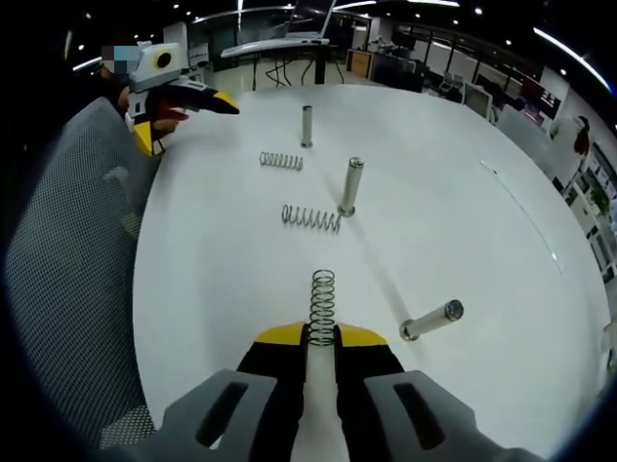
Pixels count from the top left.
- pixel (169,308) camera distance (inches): 5.2
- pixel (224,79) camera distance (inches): 138.2
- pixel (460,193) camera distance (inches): 8.8
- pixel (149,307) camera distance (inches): 5.1
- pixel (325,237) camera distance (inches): 7.0
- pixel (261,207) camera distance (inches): 7.8
